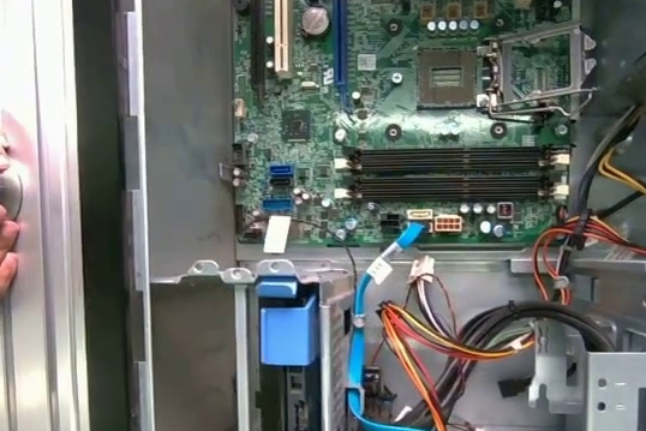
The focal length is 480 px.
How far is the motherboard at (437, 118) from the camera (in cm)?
34.6
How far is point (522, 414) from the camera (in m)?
0.362
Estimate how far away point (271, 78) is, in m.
0.347
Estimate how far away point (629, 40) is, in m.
0.254
